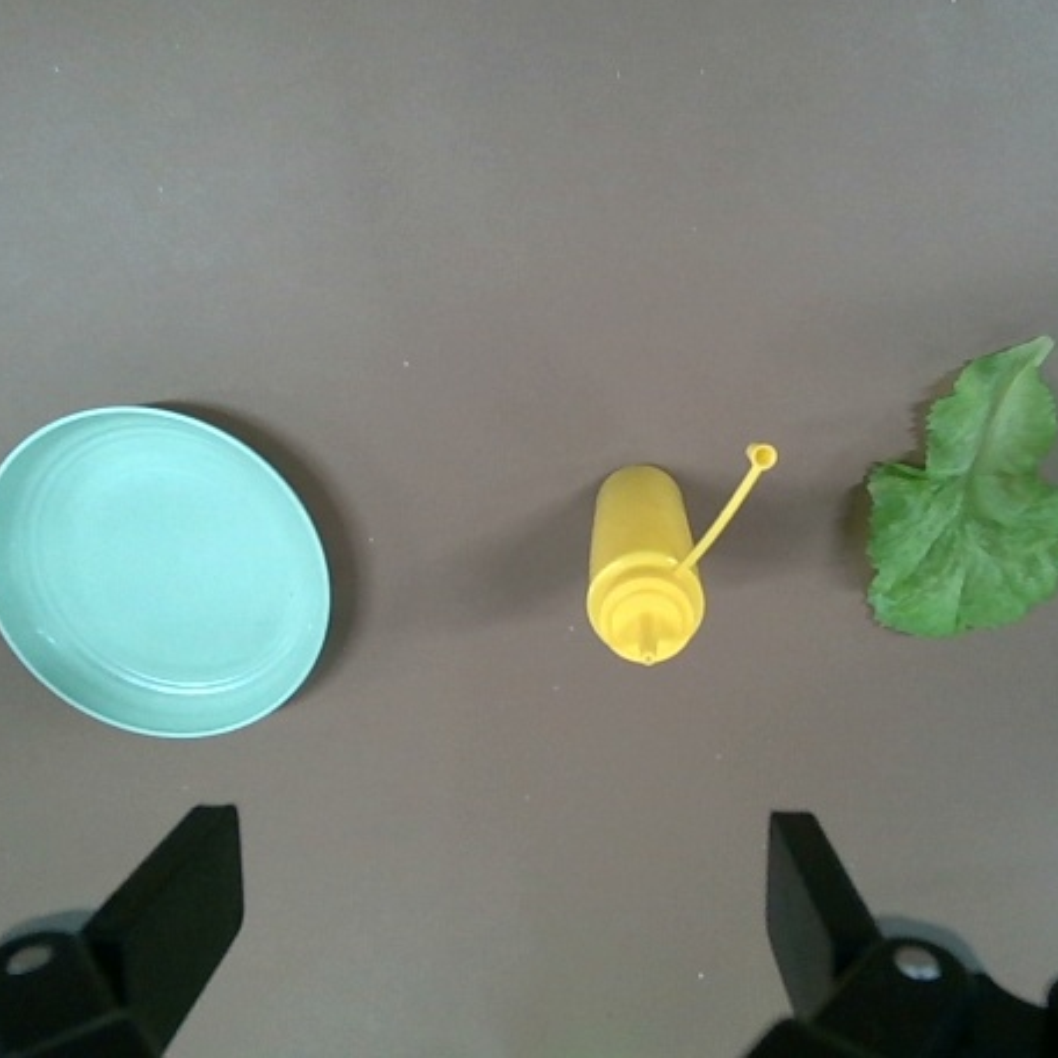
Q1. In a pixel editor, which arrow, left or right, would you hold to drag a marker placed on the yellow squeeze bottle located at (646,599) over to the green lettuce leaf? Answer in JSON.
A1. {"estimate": "right"}

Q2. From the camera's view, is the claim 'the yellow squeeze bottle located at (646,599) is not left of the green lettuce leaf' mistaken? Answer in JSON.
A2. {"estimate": "yes"}

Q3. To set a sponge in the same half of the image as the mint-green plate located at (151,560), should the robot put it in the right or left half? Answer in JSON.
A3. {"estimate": "left"}

